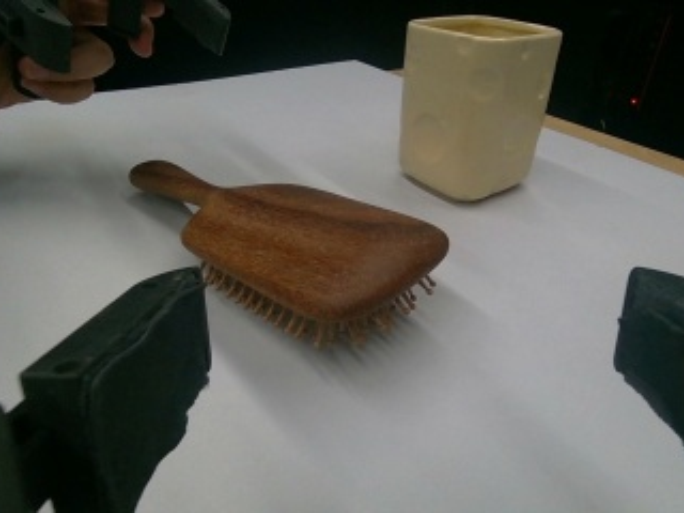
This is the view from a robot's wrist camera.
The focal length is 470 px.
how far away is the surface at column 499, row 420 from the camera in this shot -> 0.181 m
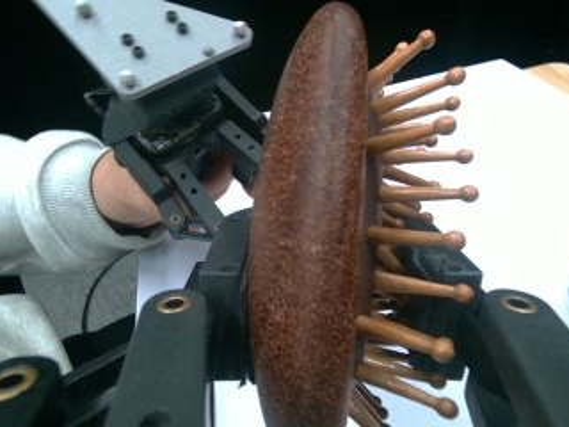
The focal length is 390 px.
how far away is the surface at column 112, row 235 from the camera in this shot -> 0.282 m
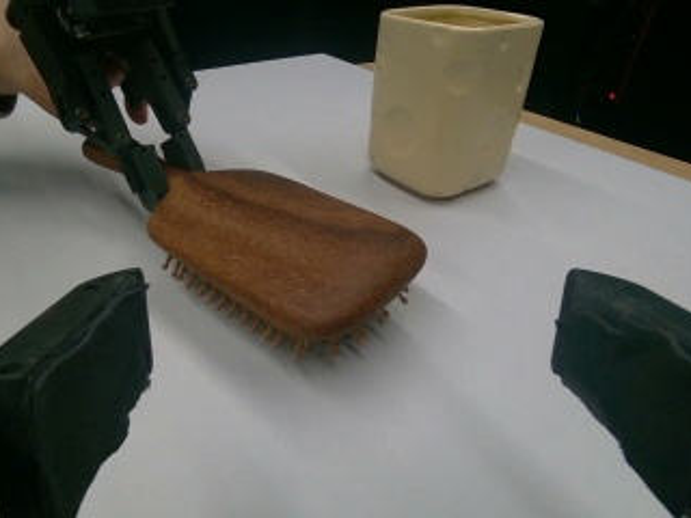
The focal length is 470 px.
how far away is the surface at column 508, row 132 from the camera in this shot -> 0.325 m
